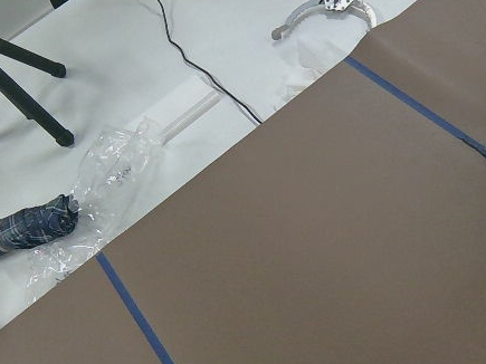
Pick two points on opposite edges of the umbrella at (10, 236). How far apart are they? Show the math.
True span ≈ 4.8 cm
Endpoints: (4, 218), (15, 248)
Span in pixels = √((15 − 4)² + (248 − 218)²) = 32 px
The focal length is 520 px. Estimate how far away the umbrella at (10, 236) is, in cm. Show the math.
Depth = focal length × true span ÷ span in pixels = 520 × 4.8 ÷ 32 = 78.0 cm
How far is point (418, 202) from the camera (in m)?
0.56
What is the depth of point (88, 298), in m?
0.60
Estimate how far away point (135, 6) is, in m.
1.03
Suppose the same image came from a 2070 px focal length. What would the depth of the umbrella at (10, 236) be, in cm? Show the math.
Depth = focal length × true span ÷ span in pixels = 2070 × 4.8 ÷ 32 = 310.5 cm
